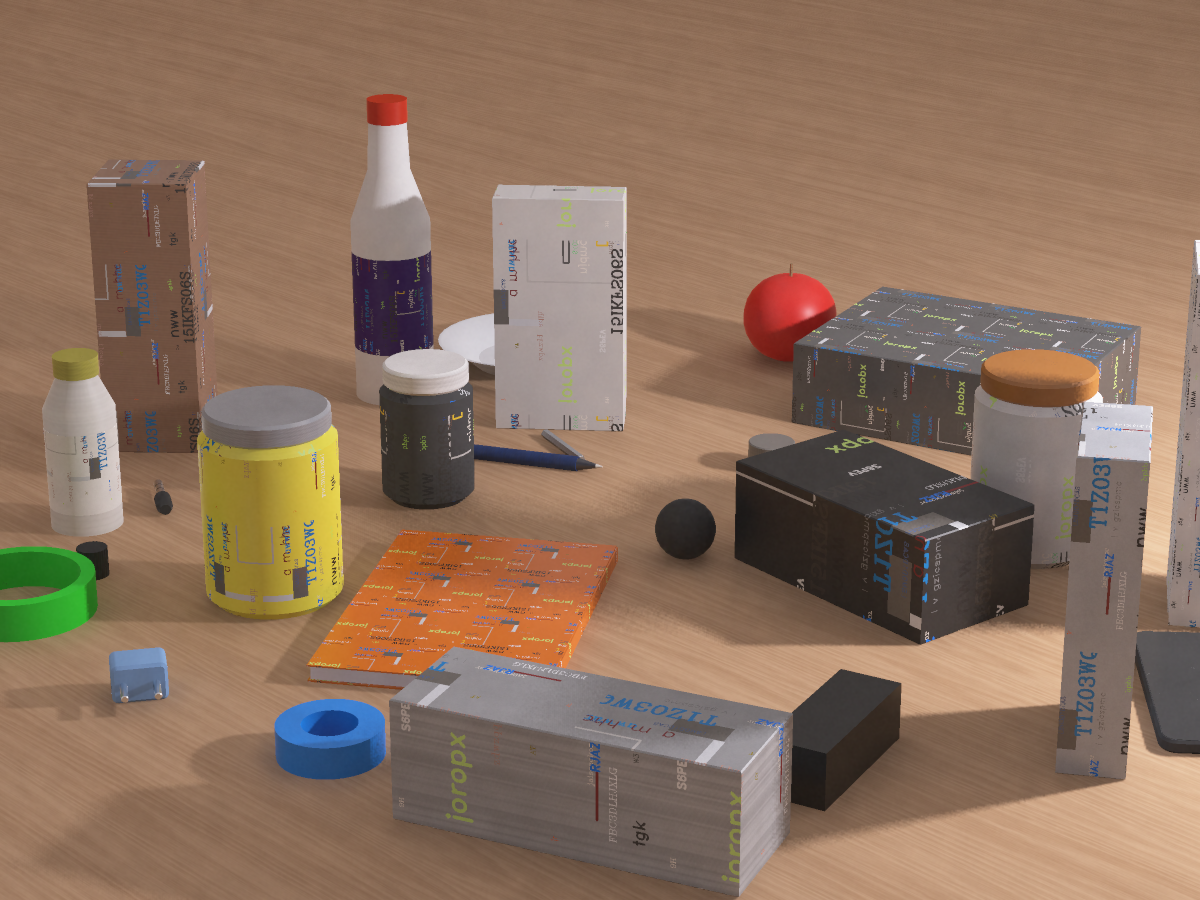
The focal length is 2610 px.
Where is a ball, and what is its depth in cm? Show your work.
Position in the image: (685, 528)
Edges: (655, 528), (715, 528)
Apparent size = 715 − 655 = 60 px
True size ≈ 3.9 cm
Depth = focal length × true size ÷ apparent size = 2610 × 3.9 ÷ 60 = 169.7 cm
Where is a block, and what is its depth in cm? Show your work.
Position in the image: (841, 735)
Edges: (805, 701), (869, 766)
Apparent size = √((869 − 805)² + (766 − 701)²) = 91 px
True size ≈ 5.0 cm
Depth = focal length × true size ÷ apparent size = 2610 × 5.0 ÷ 91 = 143.4 cm
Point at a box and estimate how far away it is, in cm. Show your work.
Position in the image: (593, 768)
Edges: (390, 731), (790, 810)
Apparent size = √((790 − 390)² + (810 − 731)²) = 408 px
True size ≈ 21.1 cm
Depth = focal length × true size ÷ apparent size = 2610 × 21.1 ÷ 408 = 135.0 cm
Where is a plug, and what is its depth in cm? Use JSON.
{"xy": [162, 498], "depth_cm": 177.6}
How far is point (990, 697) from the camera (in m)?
1.51
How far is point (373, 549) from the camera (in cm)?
172.1
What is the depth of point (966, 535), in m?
1.58
